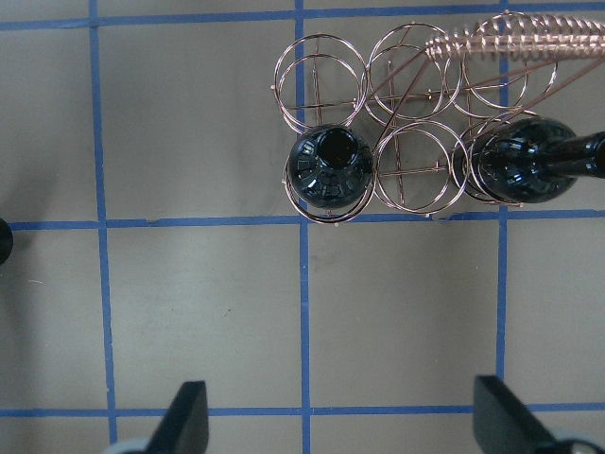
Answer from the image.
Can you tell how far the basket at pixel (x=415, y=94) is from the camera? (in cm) Depth: 51 cm.
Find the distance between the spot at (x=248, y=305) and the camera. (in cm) The depth is 54 cm.
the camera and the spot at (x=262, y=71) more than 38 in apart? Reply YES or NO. NO.
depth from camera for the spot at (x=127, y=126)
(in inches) Estimated at 21 in.
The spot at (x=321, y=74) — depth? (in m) 0.51 m.
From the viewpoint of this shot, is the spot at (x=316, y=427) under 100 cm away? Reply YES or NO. YES.
